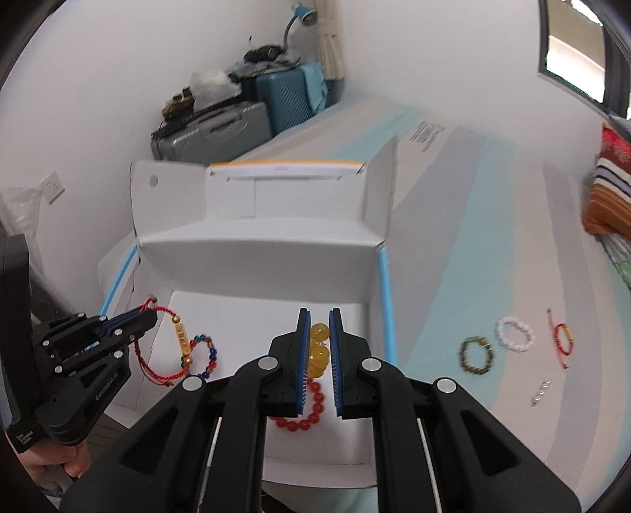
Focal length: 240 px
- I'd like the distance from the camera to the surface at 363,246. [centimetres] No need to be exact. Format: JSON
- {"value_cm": 26}
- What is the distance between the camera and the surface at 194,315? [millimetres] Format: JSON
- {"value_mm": 336}
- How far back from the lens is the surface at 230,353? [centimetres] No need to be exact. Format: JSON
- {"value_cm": 30}
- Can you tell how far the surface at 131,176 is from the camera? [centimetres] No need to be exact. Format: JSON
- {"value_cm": 26}
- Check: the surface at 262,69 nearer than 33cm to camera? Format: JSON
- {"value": false}
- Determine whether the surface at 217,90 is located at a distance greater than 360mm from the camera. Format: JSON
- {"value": true}
